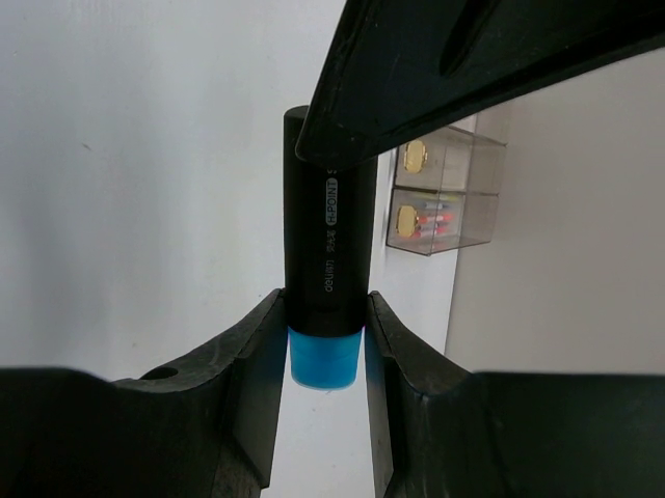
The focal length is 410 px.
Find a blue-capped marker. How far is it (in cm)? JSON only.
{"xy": [328, 202], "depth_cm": 11.0}
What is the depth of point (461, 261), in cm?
72.9
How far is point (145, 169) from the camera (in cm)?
28.9
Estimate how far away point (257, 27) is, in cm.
33.6
